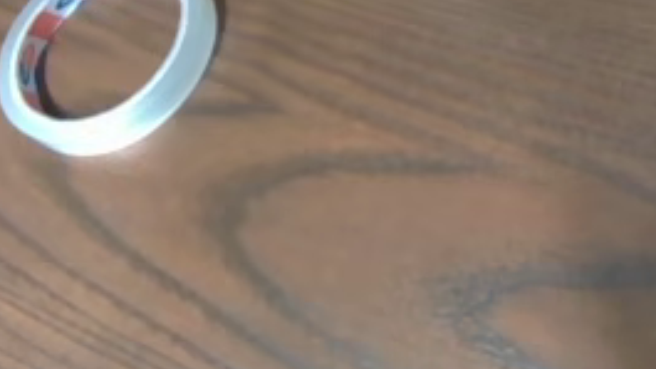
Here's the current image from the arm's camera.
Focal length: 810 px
Tell me how far into the scene the point at <654, 107> sits, measured from the camera. (in millimetres) Just the number.
=> 254
Would you say the point at <122, 335> is behind the point at <115, 45>, depth-wise, from the camera's view?
=> no
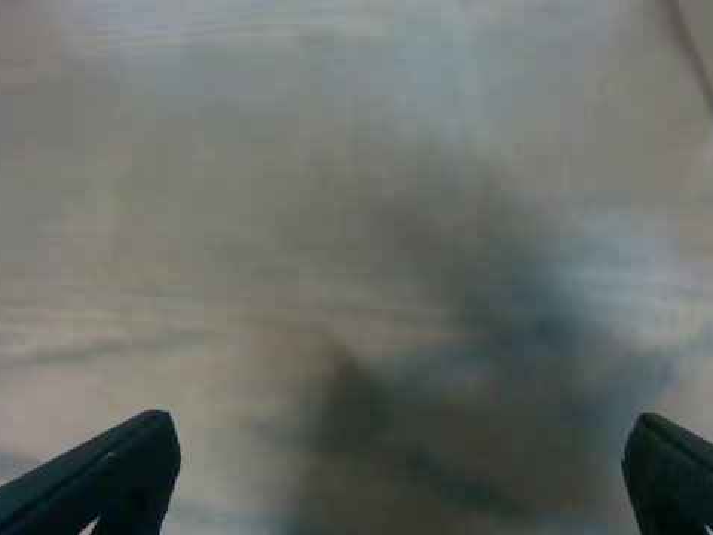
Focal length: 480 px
Tell me how far into the scene the point at <618, 60> sits, measured from the camera. (in millimetres) Just the number.
=> 226
Would you say the point at <340, 421> is behind the point at <24, 198>, depth-wise, from the camera's view?
=> no
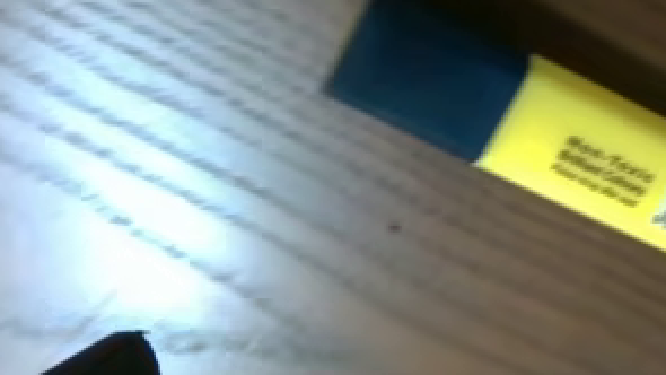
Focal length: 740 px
Tell me how far into the scene the point at <430, 116> sits, measured from the camera. (in millimetres) Just the number.
=> 138
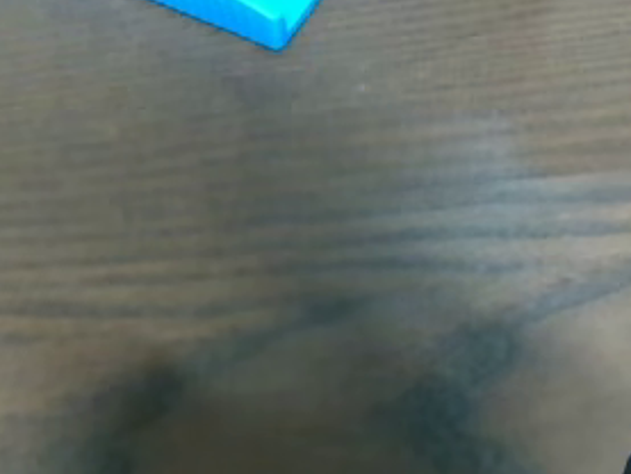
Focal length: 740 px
Tell me how far into the scene the point at <413, 411> sits, measured from the camera. (in millimetres) Just the number.
=> 185
